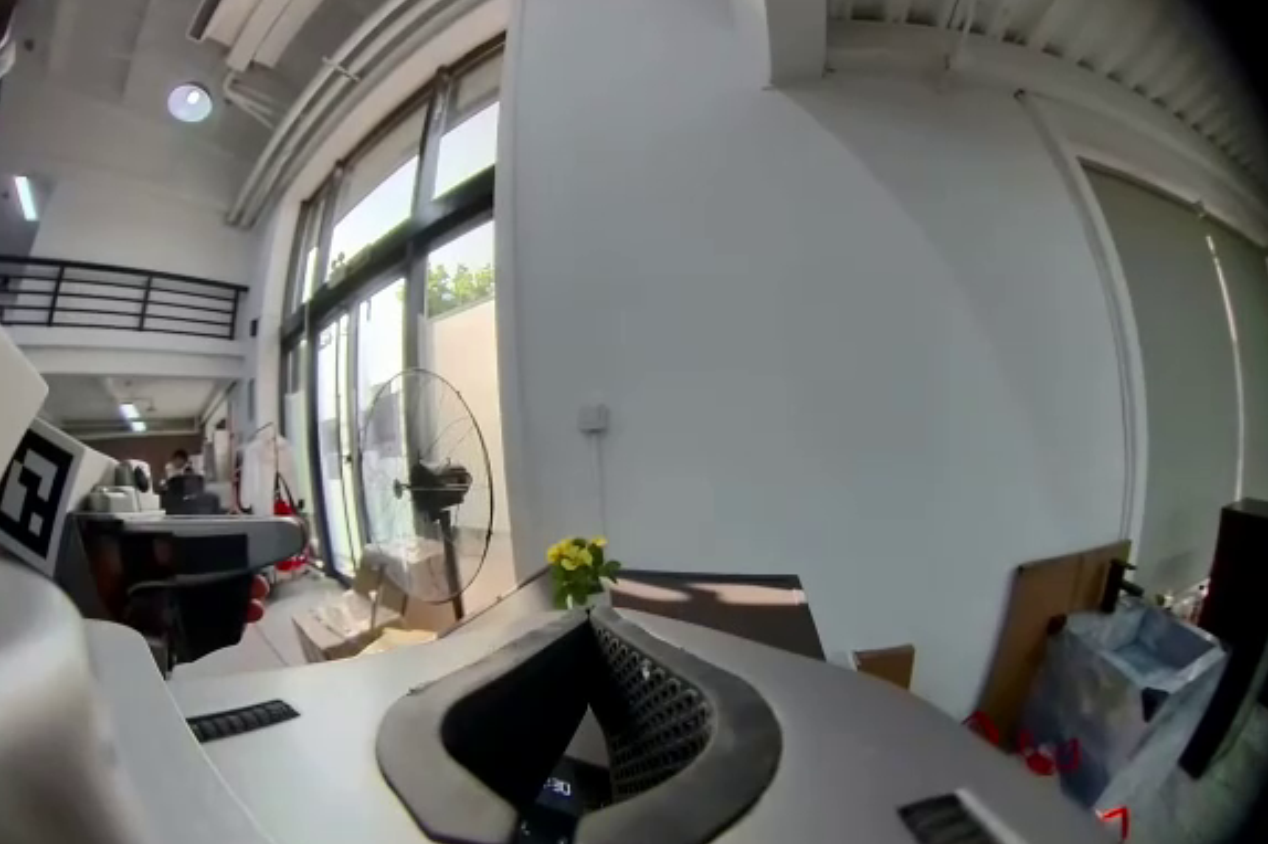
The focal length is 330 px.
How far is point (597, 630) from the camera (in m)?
0.098
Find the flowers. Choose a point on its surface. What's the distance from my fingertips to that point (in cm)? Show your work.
Where the fingertips would meet: pixel (567, 604), depth: about 10.7 cm
Flowers: pixel (575, 568), depth: about 50.1 cm
Forward = object depth - fingertip depth = 50.1 - 10.7 = 39.4 cm
Right of the fingertips: about -1.2 cm
Down from the fingertips: about 13.6 cm
Total distance = sqrt(forward^2 + right^2 + down^2) = sqrt(39.4^2 + (-1.2)^2 + 13.6^2) = 41.7 cm
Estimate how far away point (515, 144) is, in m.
1.176
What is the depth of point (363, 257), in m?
2.139
